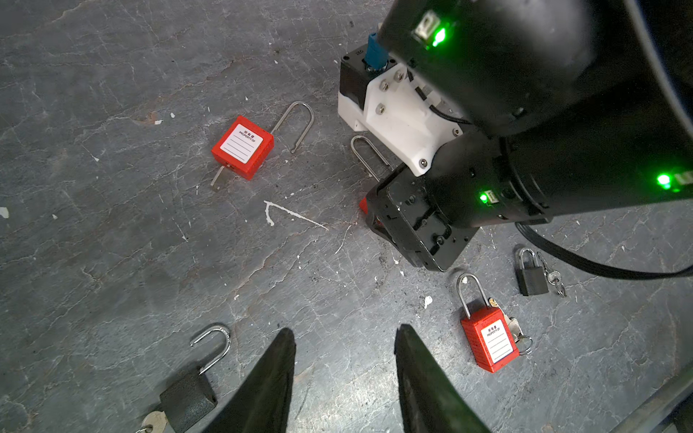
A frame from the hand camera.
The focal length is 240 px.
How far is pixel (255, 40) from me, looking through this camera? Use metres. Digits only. 0.285
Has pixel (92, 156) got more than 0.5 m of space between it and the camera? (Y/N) N
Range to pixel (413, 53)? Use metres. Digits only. 0.081
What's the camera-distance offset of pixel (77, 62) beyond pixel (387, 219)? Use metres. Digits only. 0.069
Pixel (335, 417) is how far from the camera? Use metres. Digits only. 0.213
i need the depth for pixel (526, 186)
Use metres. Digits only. 0.111
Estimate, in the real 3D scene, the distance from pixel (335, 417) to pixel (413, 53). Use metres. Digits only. 0.260
